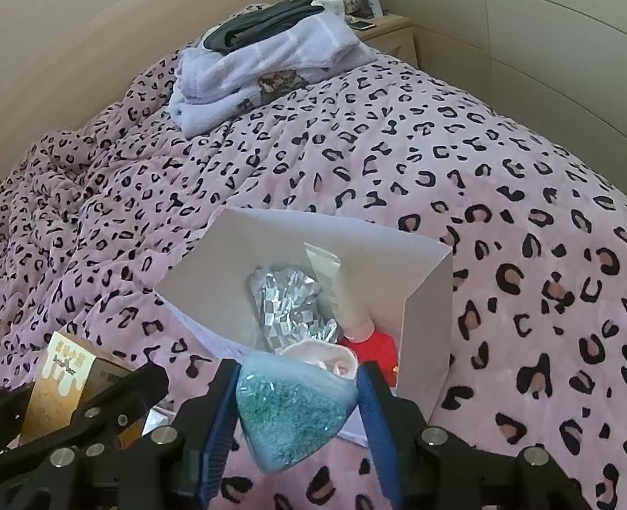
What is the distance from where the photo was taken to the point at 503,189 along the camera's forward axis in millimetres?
424

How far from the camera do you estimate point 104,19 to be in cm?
105.3

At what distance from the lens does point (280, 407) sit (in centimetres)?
9.9

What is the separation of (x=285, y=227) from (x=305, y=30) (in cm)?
69.1

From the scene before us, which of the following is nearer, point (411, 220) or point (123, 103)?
point (411, 220)

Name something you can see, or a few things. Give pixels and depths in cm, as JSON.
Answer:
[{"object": "teal glitter pouch", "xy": [296, 409], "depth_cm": 10.0}]

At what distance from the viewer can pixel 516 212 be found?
0.394 metres

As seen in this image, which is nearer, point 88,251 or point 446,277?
point 446,277

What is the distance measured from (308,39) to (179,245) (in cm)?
58.3

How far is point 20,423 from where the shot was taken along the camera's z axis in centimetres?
11.4

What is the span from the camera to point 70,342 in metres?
0.129

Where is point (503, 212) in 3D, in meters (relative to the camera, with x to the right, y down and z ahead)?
(0.242, -0.057, 0.399)

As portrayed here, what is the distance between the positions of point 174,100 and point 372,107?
59.3cm

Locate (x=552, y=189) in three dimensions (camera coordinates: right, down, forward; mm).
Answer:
(335, -96, 403)

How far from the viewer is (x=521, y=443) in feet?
0.826

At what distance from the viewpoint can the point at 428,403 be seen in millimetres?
275

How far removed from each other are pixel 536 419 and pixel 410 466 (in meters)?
0.294

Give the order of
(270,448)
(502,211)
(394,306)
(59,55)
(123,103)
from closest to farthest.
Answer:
(270,448), (394,306), (502,211), (123,103), (59,55)
